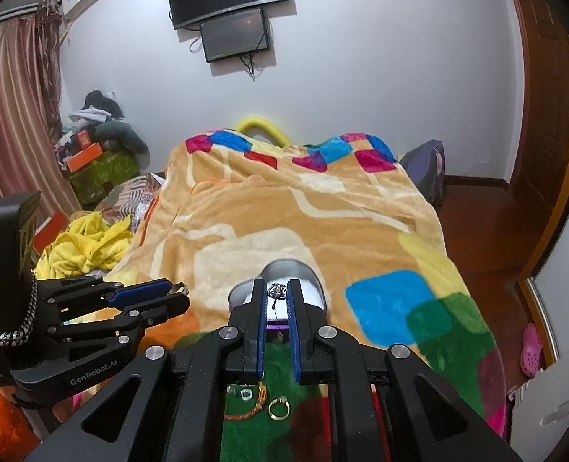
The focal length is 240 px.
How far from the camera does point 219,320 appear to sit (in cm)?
25.0

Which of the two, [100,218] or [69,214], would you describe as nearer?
[100,218]

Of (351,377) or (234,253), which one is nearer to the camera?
(351,377)

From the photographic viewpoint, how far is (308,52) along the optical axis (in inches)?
42.88

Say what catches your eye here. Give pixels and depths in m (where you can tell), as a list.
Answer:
- small silver pendant (276, 290)
- orange beaded bracelet (259, 401)
- gold ring (279, 409)
- silver ring (180, 287)
- heart-shaped box (295, 272): 0.275 m

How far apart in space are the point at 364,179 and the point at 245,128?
1.037 metres

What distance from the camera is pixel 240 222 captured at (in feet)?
1.248

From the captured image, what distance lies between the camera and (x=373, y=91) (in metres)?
1.191

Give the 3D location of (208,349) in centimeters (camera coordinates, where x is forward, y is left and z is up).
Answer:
(6.8, 2.4, -3.9)

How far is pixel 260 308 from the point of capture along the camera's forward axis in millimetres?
93

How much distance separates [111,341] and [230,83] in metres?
1.540

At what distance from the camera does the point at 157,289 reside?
172 millimetres

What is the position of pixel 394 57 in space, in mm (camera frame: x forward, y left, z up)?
(1023, -679, 1034)

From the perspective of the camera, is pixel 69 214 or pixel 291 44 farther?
pixel 69 214

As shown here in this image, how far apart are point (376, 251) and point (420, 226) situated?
0.244m

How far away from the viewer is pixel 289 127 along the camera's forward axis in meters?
1.414

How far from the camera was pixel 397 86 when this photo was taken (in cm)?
114.0

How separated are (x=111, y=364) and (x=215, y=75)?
1.587m
